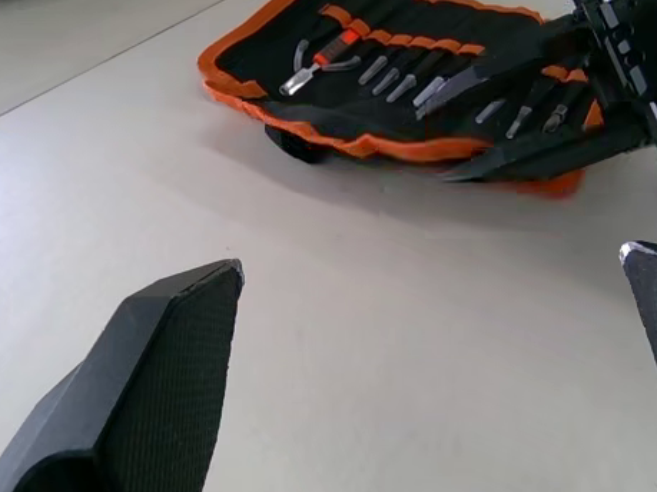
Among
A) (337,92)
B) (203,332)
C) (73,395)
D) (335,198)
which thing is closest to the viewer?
(73,395)

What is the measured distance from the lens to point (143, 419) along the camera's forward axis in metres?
0.067

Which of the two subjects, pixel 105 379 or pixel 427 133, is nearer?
pixel 105 379

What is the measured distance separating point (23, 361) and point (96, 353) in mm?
149

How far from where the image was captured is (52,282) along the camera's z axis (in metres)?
0.221

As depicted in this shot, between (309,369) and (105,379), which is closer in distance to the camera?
(105,379)

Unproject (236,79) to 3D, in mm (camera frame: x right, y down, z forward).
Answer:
(-49, -90, 304)

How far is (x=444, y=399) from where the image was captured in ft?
0.568

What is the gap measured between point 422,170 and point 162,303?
0.180m

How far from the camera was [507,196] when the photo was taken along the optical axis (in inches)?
8.77

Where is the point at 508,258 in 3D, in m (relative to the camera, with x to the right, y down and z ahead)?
(0.066, 0.004, 0.203)

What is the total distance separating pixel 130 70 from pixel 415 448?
26.8 cm

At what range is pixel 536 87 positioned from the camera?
0.826 ft

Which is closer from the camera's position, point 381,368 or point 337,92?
point 381,368

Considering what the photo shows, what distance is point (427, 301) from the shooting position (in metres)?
0.197

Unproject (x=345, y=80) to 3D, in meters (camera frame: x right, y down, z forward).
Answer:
(0.010, -0.092, 0.310)

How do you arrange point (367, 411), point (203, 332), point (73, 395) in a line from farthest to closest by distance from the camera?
point (367, 411) → point (203, 332) → point (73, 395)

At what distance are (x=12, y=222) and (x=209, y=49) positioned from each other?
13.7 cm

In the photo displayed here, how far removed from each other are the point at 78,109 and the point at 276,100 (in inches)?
4.21

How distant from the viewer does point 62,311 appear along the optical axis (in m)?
0.210

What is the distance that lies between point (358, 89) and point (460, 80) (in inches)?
3.16

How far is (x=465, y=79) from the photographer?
0.768ft

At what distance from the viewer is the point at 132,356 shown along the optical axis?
6.8 centimetres
